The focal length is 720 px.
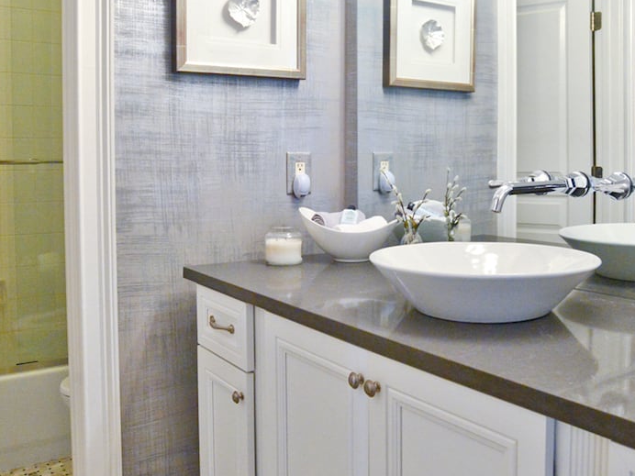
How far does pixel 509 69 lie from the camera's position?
5.20 feet

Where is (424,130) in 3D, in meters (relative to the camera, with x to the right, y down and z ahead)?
(0.29, -0.29, 1.89)

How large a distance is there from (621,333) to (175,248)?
1.15 meters

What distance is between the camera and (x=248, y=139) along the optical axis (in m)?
1.92

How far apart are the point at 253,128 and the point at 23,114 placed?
150 cm

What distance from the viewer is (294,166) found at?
1978 millimetres

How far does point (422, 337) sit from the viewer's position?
1.09m

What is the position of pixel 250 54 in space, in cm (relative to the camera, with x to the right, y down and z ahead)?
(-17, -48, 188)

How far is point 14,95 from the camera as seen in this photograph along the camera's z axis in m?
2.99

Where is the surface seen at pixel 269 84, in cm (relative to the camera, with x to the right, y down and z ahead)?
(-13, -42, 194)

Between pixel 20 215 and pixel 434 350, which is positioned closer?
pixel 434 350

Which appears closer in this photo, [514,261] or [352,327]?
[352,327]

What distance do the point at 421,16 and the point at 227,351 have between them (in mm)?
982

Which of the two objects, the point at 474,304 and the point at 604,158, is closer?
the point at 474,304

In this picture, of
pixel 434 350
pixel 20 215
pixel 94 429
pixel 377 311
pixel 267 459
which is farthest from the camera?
pixel 20 215

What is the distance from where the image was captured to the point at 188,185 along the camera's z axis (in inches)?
72.9

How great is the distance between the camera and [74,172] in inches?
69.0

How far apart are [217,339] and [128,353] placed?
28 cm

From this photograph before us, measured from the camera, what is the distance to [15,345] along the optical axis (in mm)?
2949

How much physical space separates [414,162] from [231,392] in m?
0.76

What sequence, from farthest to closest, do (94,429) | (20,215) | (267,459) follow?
(20,215) > (94,429) > (267,459)

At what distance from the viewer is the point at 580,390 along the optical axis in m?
0.82

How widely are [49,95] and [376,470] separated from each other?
7.91 feet
